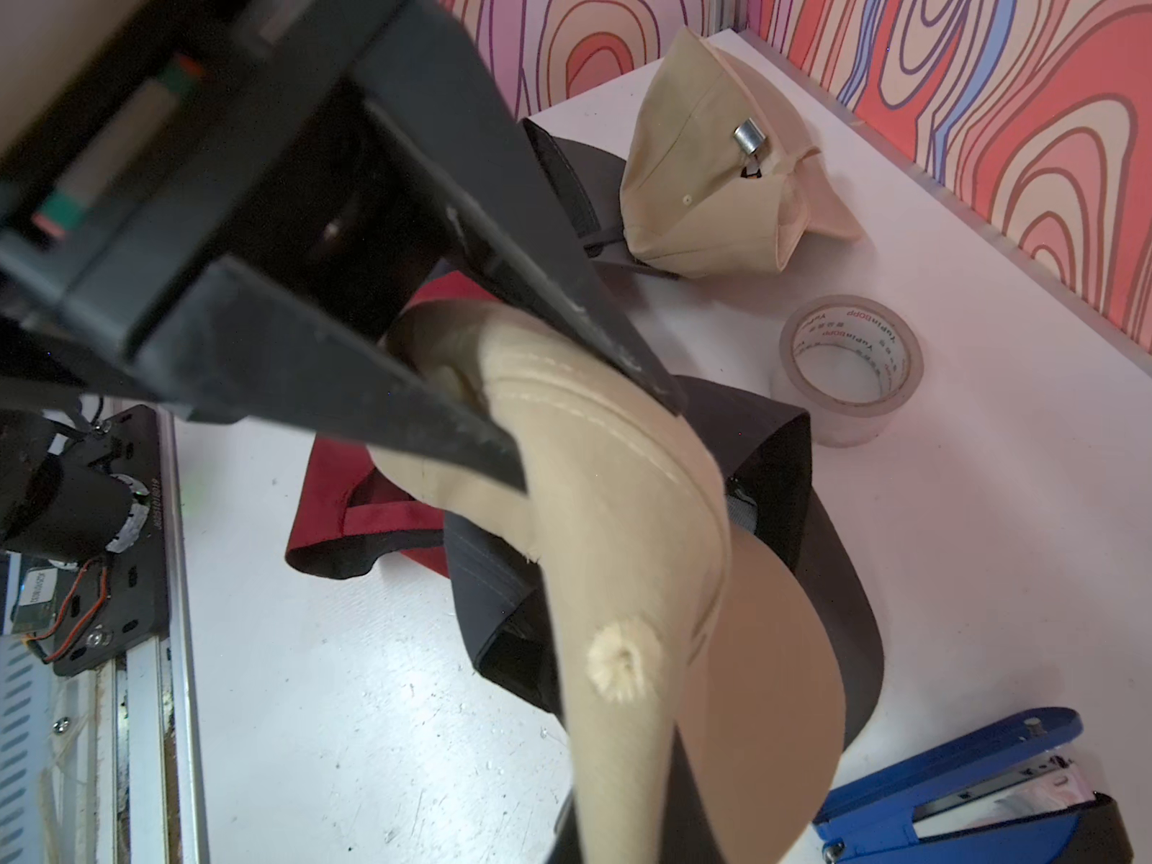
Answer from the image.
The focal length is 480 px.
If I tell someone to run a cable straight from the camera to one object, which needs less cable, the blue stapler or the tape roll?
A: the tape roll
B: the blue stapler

B

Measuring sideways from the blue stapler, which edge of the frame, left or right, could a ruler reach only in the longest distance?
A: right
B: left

B

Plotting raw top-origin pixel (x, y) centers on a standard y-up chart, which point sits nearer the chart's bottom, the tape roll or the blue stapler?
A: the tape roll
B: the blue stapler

A

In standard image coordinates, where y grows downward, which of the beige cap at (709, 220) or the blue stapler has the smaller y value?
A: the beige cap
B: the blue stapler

A

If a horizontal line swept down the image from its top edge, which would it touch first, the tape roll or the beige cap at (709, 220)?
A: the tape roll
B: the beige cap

B

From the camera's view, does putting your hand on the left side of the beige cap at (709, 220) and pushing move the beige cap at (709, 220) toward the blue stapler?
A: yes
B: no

A

